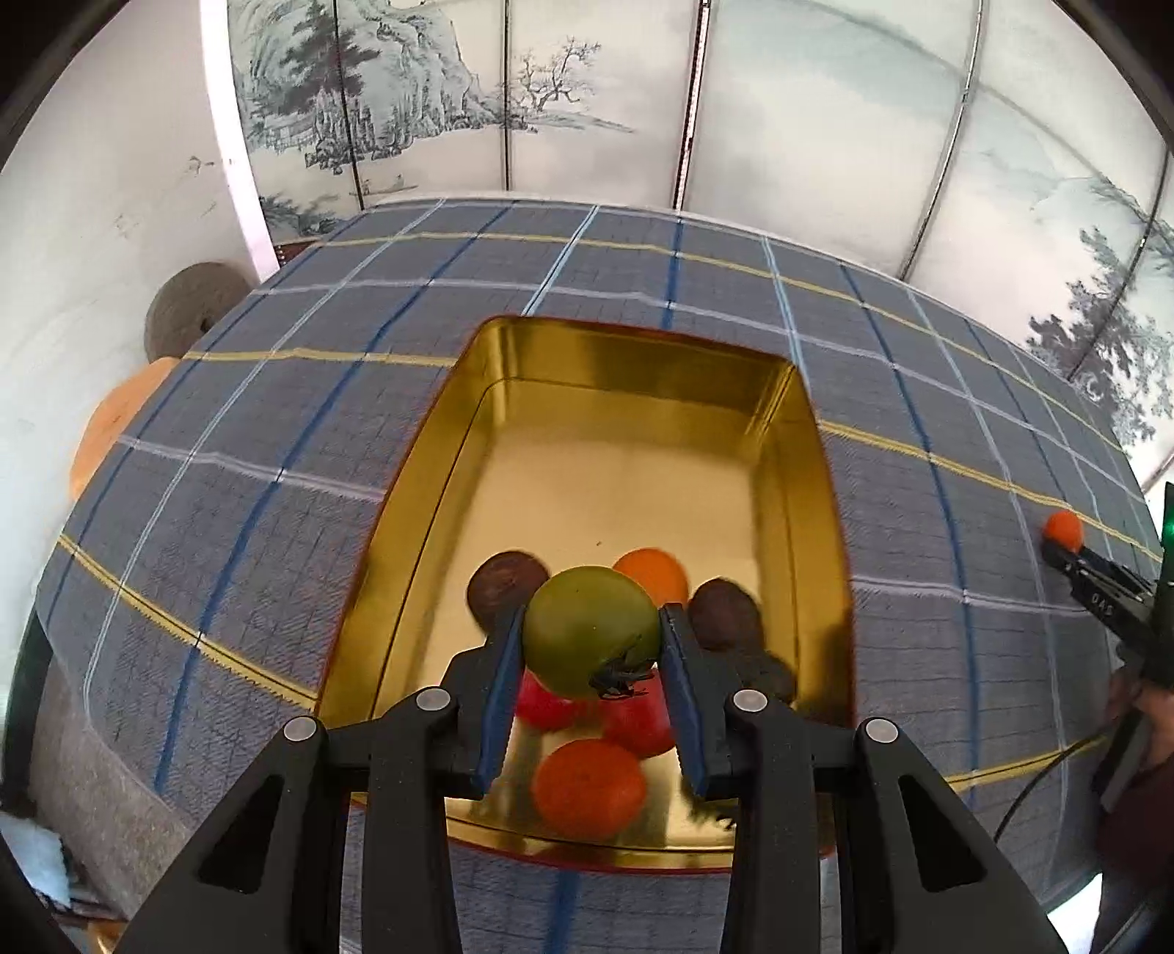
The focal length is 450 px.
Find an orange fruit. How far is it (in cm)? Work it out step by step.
Pixel: (658, 571)
Edge pixels: (630, 551), (687, 600)
Apparent size = √((687 − 630)² + (600 − 551)²) = 75 px
Actual size ≈ 2.9 cm
Distance = focal length × actual size ÷ apparent size = 450 × 2.9 ÷ 75 = 17.4 cm
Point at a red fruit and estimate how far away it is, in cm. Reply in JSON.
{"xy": [637, 723], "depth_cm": 14.0}
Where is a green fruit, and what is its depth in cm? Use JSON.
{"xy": [588, 617], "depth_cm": 10.4}
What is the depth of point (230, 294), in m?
1.053
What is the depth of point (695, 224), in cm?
45.6
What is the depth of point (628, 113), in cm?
64.6
